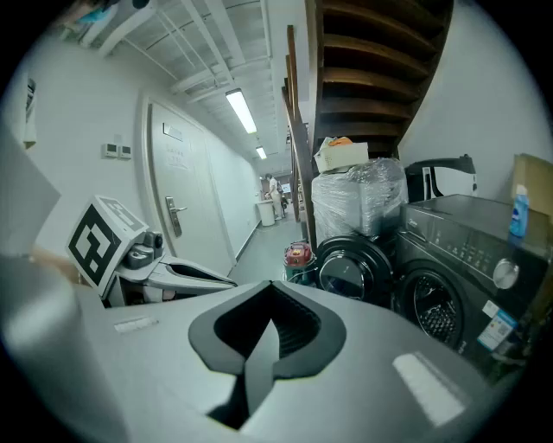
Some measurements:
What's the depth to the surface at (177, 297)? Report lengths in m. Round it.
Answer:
Somewhere near 0.11 metres.
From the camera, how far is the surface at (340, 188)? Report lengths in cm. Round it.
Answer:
I'd estimate 71 centimetres.
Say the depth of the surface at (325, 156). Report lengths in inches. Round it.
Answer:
Close to 30 inches.
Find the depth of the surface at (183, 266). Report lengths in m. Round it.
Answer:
Looks like 0.15 metres.
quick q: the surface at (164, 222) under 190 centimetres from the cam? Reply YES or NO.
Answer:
YES
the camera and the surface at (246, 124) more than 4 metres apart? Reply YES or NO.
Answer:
NO
